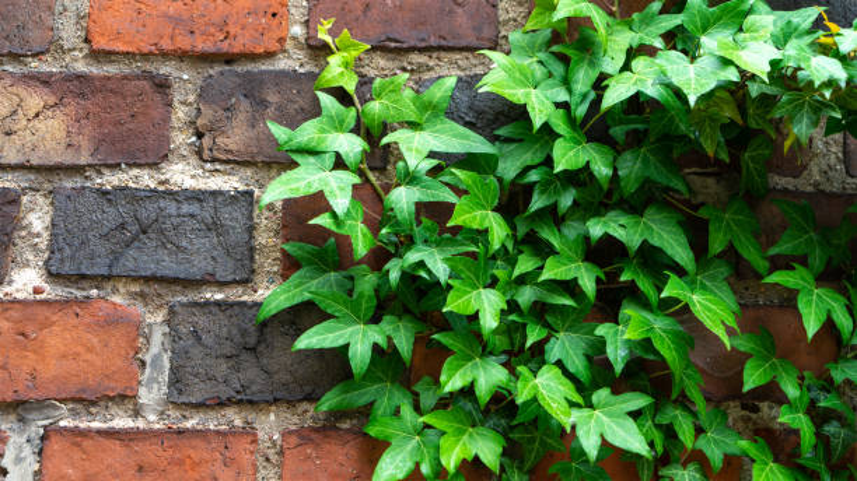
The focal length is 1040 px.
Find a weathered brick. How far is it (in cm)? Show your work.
Position in the image: (153, 234)
Edge pixels: (52, 231), (252, 237)
Apparent span = √((252 - 52)² + (237 - 231)²) = 200 px
Real span ≈ 21.4 cm
Depth = focal length × real span / apparent span = 1040 × 21.4 / 200 = 111.3 cm
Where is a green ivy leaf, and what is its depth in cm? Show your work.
Position in the image: (305, 277)
Edge pixels: (256, 318), (338, 253)
Apparent span = √((338 - 256)² + (318 - 253)²) = 105 px
Real span ≈ 10.9 cm
Depth = focal length × real span / apparent span = 1040 × 10.9 / 105 = 108.0 cm
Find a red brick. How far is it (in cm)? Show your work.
Position in the image: (734, 360)
Edge pixels: (695, 364), (835, 337)
Apparent span = √((835 - 695)² + (364 - 337)²) = 143 px
Real span ≈ 15.7 cm
Depth = focal length × real span / apparent span = 1040 × 15.7 / 143 = 114.2 cm
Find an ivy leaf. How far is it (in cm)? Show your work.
Position in the image: (437, 140)
Edge pixels: (381, 141), (490, 143)
Apparent span = √((490 - 381)² + (143 - 141)²) = 109 px
Real span ≈ 11.3 cm
Depth = focal length × real span / apparent span = 1040 × 11.3 / 109 = 107.8 cm
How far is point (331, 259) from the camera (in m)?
1.098
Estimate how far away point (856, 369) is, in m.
1.106
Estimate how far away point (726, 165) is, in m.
1.156
